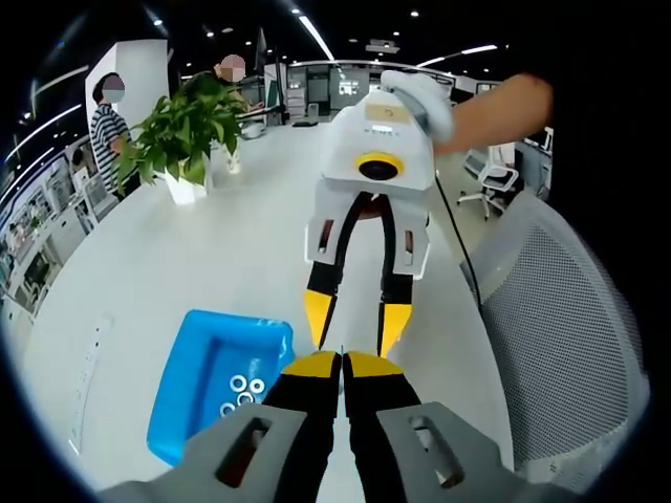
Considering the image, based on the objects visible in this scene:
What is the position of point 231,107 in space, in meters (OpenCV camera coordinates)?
(-0.262, -0.352, 0.404)

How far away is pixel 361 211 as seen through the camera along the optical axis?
0.169 m

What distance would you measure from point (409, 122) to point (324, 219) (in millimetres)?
96

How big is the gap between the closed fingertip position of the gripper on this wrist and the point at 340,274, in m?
0.065

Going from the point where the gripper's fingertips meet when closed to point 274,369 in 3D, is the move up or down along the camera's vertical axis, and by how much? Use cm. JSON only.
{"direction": "down", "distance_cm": 6.4}

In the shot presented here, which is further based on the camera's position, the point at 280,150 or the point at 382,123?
the point at 280,150

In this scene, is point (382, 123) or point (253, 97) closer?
point (382, 123)

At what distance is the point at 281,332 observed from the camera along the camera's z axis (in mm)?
188

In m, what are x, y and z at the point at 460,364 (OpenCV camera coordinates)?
(0.136, 0.125, 0.197)

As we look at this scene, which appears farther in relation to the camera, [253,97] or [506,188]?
[253,97]

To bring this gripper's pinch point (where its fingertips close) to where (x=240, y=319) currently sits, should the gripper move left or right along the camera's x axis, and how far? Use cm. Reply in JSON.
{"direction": "left", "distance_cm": 9.8}

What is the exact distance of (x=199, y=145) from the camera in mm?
391

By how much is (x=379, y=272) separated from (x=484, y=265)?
0.167 m

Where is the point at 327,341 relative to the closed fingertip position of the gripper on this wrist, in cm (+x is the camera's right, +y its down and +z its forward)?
(-1.6, 3.9, 11.5)

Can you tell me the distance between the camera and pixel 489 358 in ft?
0.639

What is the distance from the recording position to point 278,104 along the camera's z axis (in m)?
1.475

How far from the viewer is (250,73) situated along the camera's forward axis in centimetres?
343.1

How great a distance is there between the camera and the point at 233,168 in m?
0.629

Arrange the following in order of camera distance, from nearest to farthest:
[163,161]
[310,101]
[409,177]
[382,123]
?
[382,123]
[409,177]
[163,161]
[310,101]

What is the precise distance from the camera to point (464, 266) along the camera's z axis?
315 millimetres

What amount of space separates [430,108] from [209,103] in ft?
1.717

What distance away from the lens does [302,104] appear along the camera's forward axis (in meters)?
4.523

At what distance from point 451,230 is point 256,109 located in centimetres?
185.3

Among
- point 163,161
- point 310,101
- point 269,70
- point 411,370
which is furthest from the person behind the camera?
point 310,101

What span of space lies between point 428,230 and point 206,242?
42.0cm

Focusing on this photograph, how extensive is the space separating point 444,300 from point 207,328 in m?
0.294

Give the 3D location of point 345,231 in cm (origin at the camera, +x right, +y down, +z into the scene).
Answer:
(0.5, -1.6, 16.6)
